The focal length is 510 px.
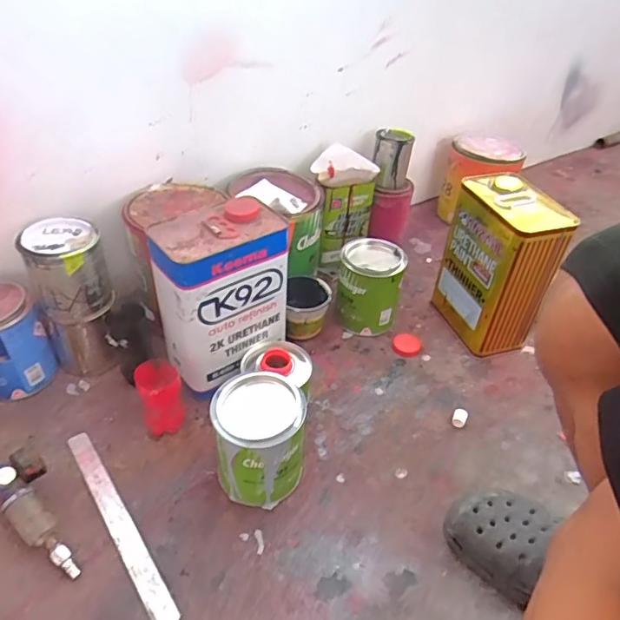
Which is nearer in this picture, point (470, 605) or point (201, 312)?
point (470, 605)

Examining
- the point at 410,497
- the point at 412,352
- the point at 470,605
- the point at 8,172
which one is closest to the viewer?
the point at 470,605

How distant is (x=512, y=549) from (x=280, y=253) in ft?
1.460

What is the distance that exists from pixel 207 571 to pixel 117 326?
0.336 metres

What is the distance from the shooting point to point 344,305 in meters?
0.860

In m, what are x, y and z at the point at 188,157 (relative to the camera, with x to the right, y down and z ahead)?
(-0.204, -0.256, 0.854)

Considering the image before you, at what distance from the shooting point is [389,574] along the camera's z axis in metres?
0.578

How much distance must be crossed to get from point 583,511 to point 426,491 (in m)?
0.379

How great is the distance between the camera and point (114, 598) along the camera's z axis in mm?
543

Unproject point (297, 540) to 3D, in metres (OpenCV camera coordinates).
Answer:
(-0.015, 0.273, 0.601)

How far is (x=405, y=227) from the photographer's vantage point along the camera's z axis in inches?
44.49

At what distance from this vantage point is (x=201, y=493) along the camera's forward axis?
25.35 inches

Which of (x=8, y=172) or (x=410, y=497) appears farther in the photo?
(x=8, y=172)

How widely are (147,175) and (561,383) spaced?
717mm

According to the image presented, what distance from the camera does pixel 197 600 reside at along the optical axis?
0.548 meters

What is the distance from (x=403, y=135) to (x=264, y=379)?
1.994 feet

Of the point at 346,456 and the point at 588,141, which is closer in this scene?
the point at 346,456

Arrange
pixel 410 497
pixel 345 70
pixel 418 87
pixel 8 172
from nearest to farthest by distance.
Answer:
pixel 410 497
pixel 8 172
pixel 345 70
pixel 418 87

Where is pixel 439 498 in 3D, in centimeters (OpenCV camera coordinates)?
(16.5, 24.0, 64.5)

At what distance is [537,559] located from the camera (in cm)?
53.9

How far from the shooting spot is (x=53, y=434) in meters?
0.701

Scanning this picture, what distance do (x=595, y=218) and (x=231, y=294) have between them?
104.7cm

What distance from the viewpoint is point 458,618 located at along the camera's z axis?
539mm
